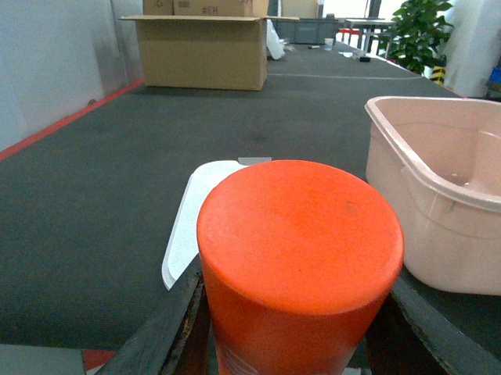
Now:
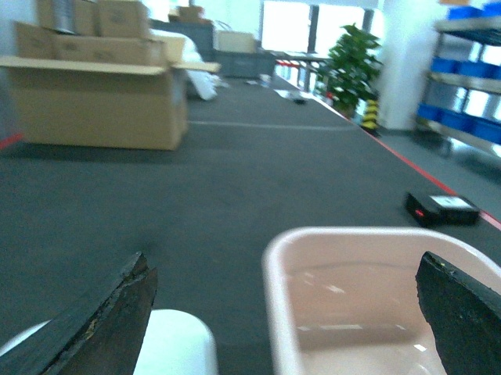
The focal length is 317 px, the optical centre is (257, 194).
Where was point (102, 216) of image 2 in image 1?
[221, 124]
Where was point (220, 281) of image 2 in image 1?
[317, 156]
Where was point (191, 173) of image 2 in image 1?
[279, 104]
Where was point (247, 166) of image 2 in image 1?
[324, 100]
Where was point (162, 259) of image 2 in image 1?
[273, 145]
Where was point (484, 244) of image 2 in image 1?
out of view
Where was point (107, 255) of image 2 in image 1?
[234, 142]
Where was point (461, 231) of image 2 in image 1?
out of view
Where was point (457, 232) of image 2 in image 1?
out of view
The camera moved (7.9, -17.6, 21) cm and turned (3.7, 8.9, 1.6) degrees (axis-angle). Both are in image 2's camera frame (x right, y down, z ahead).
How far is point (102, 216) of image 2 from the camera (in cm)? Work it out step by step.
Same point in image 1: (221, 124)
Lens distortion: small
Corrected for the turn = (221, 124) rotated by (-3.7, -8.9, -1.6) degrees = (169, 145)
Parallax in y = 145 - 216 = -71 px
Pixels from centre = 145 - 194 = -49 px
Depth = (focal length * move down - pixels from centre * move ahead) / parallax = (317 * (-17.6) - (-49) * 21) / (-71) = (-5579.2 - (-1029)) / (-71) = -4550.2 / (-71) = 64.1 cm
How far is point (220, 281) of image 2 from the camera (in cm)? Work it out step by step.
Same point in image 1: (317, 156)
Lens distortion: small
Corrected for the turn = (317, 156) rotated by (-3.7, -8.9, -1.6) degrees = (266, 176)
Parallax in y = 176 - 281 = -105 px
Pixels from centre = 176 - 194 = -18 px
Depth = (focal length * move down - pixels from centre * move ahead) / parallax = (317 * (-17.6) - (-18) * 21) / (-105) = (-5579.2 - (-378)) / (-105) = -5201.2 / (-105) = 49.5 cm
